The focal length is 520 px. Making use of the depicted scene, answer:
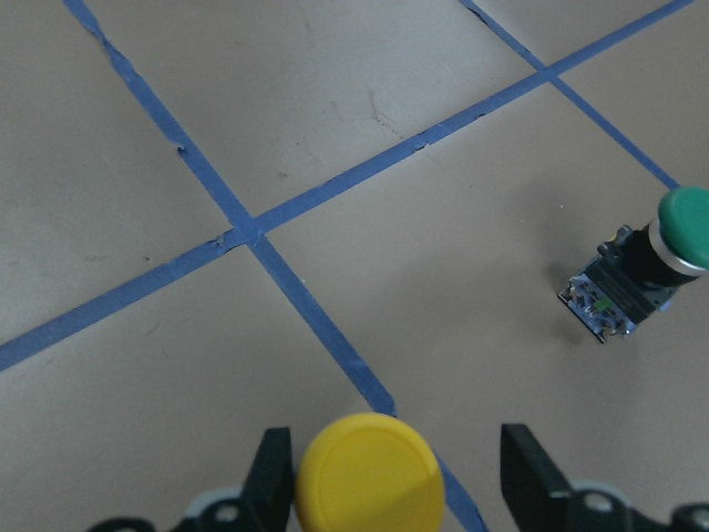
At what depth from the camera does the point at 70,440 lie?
0.622 feet

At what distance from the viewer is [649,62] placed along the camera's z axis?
0.388 meters

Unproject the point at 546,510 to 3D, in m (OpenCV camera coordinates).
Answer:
(0.044, 0.057, 0.119)

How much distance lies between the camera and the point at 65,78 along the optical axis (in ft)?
0.886

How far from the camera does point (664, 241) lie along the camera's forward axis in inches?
7.98

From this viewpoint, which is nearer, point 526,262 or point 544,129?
point 526,262

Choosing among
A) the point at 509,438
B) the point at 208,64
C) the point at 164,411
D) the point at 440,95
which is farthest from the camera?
the point at 440,95

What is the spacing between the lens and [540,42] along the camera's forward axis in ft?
1.217

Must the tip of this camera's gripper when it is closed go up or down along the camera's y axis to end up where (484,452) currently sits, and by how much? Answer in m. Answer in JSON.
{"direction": "down", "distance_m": 0.021}

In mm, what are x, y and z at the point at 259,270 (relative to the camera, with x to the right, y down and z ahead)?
(-45, 2, 239)

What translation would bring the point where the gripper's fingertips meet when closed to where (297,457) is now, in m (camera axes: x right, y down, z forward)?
(-0.035, 0.017, 0.041)

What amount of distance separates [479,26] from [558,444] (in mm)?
285

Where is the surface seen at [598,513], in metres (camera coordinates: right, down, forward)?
(0.049, 0.050, 0.104)

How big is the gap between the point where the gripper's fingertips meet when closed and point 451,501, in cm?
6.4

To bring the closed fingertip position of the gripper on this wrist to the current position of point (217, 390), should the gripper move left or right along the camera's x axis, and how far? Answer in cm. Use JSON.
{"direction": "left", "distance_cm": 6.8}

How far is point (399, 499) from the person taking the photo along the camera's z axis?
0.127 metres

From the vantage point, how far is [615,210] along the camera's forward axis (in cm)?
30.3

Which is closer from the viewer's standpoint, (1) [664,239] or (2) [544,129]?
(1) [664,239]

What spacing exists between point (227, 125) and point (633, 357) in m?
0.240

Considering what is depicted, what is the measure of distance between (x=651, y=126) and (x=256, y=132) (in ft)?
0.872

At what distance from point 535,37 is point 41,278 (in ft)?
1.150

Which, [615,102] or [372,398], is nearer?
[372,398]

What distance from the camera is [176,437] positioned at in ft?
0.647

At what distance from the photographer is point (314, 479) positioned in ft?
0.419

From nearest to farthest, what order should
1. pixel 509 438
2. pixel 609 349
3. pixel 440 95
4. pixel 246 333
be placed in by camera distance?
1. pixel 509 438
2. pixel 246 333
3. pixel 609 349
4. pixel 440 95

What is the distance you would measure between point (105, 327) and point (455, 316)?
0.508 feet

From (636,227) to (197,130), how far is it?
0.253m
